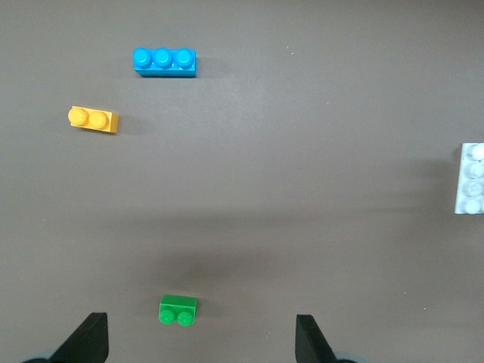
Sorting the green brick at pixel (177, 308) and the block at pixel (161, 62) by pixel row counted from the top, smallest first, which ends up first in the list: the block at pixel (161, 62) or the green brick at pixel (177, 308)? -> the block
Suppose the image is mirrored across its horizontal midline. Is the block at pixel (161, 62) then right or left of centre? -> left
